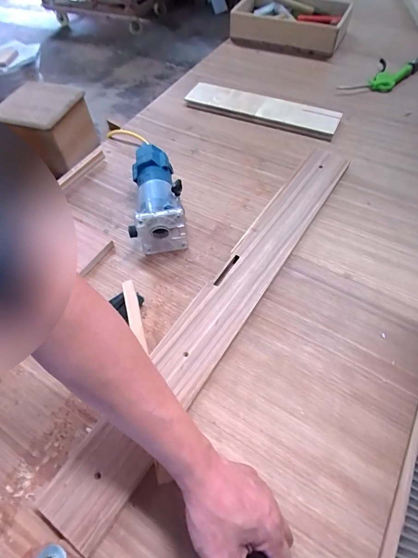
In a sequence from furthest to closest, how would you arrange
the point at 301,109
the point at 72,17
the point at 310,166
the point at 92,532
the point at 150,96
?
the point at 72,17
the point at 150,96
the point at 301,109
the point at 310,166
the point at 92,532

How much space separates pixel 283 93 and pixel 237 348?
667 mm

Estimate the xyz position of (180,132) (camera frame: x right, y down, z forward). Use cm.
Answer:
(-6.5, -33.3, 73.8)

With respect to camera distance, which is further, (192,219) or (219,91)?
(219,91)

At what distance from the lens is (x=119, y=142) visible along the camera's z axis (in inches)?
28.74

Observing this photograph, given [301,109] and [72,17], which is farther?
[72,17]

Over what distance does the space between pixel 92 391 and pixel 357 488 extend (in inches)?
12.71

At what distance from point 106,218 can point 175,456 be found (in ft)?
1.472

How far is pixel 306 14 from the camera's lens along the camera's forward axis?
90.2 cm

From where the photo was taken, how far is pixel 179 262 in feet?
1.846

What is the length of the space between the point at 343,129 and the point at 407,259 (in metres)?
0.361

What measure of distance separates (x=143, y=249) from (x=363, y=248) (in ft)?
1.258

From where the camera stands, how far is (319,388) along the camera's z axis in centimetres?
44.1

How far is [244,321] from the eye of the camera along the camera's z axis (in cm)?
48.7

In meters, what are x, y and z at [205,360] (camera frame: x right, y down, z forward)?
(-0.005, 0.114, 0.452)

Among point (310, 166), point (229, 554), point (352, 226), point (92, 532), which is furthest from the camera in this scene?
point (310, 166)

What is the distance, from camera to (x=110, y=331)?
31.0 cm

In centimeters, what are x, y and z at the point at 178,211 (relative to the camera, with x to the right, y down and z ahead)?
(-4.8, -10.7, 51.3)

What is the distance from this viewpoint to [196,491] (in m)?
0.302

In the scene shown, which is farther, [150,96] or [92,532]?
[150,96]

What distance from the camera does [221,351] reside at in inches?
18.21

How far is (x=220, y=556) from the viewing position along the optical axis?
0.284 metres

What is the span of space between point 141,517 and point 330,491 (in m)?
0.219
